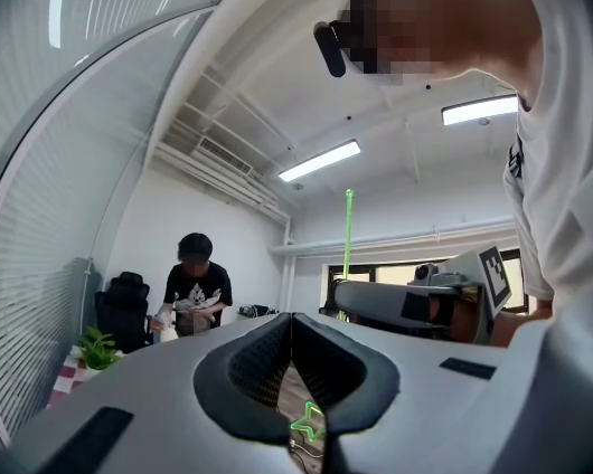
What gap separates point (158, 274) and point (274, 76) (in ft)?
10.283

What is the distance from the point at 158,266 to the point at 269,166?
8.478 feet

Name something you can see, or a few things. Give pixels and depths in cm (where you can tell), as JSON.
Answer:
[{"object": "star", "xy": [303, 422]}, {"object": "person", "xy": [196, 287], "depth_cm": 99.3}]

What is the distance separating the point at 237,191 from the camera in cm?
290.0

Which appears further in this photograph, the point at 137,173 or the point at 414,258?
the point at 414,258

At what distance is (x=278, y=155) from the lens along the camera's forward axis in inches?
113.03

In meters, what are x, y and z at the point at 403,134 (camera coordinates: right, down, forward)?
(1.589, -1.493, 2.014)

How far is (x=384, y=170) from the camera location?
2.767 metres

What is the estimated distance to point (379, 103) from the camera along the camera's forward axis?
1733 millimetres

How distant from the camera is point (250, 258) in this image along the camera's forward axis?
3.388 meters

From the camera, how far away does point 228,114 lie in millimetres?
2085

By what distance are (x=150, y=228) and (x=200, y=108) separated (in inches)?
77.60

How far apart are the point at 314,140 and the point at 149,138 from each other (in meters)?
2.254

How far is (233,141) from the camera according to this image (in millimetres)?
2554

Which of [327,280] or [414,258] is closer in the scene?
[414,258]

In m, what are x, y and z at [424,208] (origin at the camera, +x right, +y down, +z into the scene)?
(2.148, -0.460, 2.428)

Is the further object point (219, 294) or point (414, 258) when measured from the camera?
point (414, 258)

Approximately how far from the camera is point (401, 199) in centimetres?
272.0
